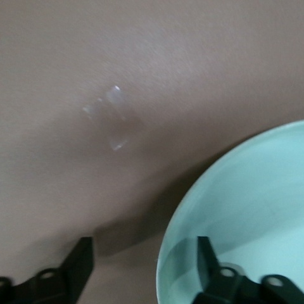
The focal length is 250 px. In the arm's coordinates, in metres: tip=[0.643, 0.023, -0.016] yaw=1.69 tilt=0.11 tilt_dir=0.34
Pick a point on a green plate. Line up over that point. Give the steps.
Green plate: pixel (284, 209)
Where the gripper would land: (144, 247)
Offset right in the image ≈ 0.084 m
Offset up in the image ≈ 0.031 m
Image right, in the arm's axes = (cos(yaw), sin(yaw)) = (cos(1.69), sin(1.69)) = (-0.119, 0.993)
Image up, in the arm's axes = (-sin(yaw), cos(yaw)) = (-0.993, -0.119)
Move = offset right × image right + offset up × image up = 0.084 × (-0.119, 0.993) + 0.031 × (-0.993, -0.119) = (-0.041, 0.080) m
Target = tip + move = (0.643, 0.023) + (-0.041, 0.080) = (0.602, 0.103) m
Distance to move = √((-0.041)² + 0.080²) = 0.090 m
Lined up before the move (within 0.02 m)? 0.090 ≥ 0.02, so no
